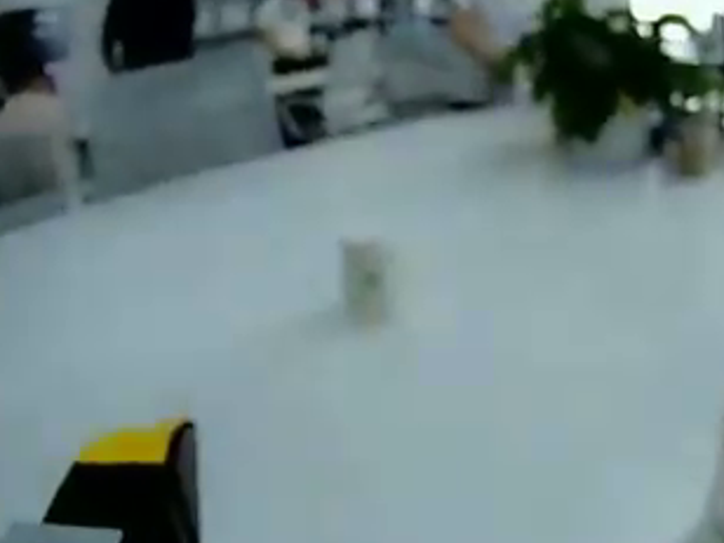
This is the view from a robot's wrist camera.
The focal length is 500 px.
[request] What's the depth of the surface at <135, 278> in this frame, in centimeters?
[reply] 60.7 cm.
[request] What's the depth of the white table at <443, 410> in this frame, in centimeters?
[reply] 33.9 cm.
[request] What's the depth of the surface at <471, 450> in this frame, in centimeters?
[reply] 30.2 cm.
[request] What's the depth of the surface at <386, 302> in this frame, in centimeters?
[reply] 44.5 cm.
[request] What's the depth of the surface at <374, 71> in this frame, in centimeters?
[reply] 256.1 cm.
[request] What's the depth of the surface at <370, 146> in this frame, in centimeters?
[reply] 110.7 cm.
